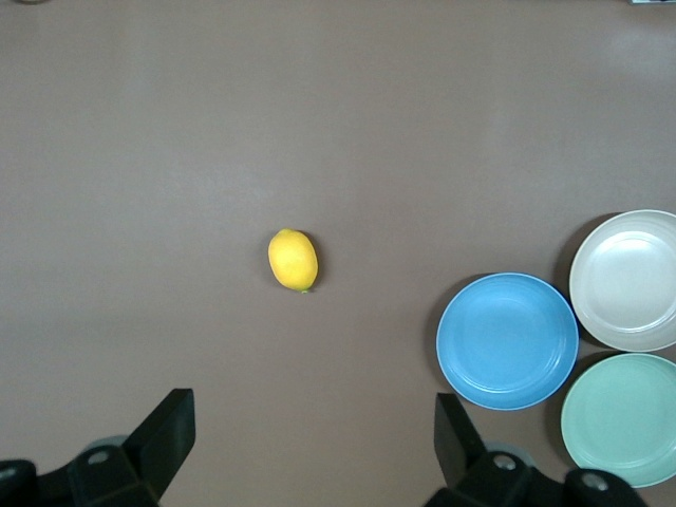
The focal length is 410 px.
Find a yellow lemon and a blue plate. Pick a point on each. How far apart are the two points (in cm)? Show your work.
Yellow lemon: at (294, 260), depth ≈ 54.2 cm
Blue plate: at (508, 341), depth ≈ 58.7 cm
Gap across the image ≈ 32.5 cm
Depth gap = 58.7 - 54.2 = 4.5 cm
Straight-line distance = √(gap across the image² + depth gap²) = √(32.5² + 4.5²) = 32.8 cm
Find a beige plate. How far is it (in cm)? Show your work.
Position in the image: (628, 281)
Edges: (622, 213), (622, 350)
Apparent span = 350 - 213 = 137 px
Actual span ≈ 19.0 cm
Distance = focal length · actual span / apparent span = 410 · 19.0 / 137 = 56.9 cm
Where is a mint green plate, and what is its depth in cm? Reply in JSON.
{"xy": [622, 417], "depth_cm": 58.3}
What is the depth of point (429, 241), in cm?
59.1
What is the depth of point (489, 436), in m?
0.61
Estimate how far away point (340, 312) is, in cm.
60.4
